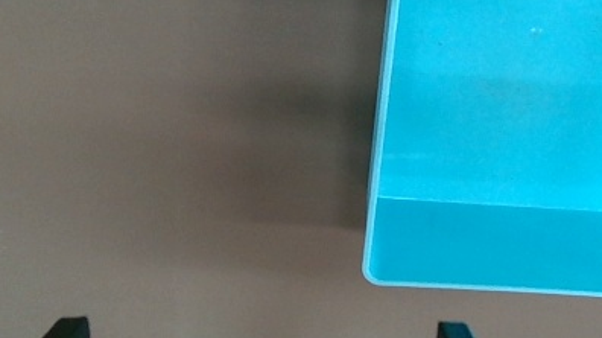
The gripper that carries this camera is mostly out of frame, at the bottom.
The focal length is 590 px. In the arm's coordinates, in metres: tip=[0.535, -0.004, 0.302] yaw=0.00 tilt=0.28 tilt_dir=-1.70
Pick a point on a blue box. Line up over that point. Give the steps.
Blue box: at (586, 58)
Going straight down, the gripper lands at: (303, 46)
Gap right in the image ~ 0.216 m
Gap up in the image ~ -0.010 m
Image right, in the arm's axes = (cos(yaw), sin(yaw)) = (cos(0.00), sin(0.00)) = (1.000, 0.000)
Image up, in the arm's axes = (-sin(yaw), cos(yaw)) = (0.000, 1.000)
Move = gap right * image right + gap up * image up = 0.216 * (1.000, 0.000) + (-0.010) * (0.000, 1.000) = (0.216, -0.010) m
New position = tip + move = (0.535, -0.004) + (0.216, -0.010) = (0.751, -0.014) m
Distance to move = sqrt(0.216**2 + (-0.010)**2) = 0.216 m
Lined up already (within 0.02 m)? 0.216 >= 0.02, so no
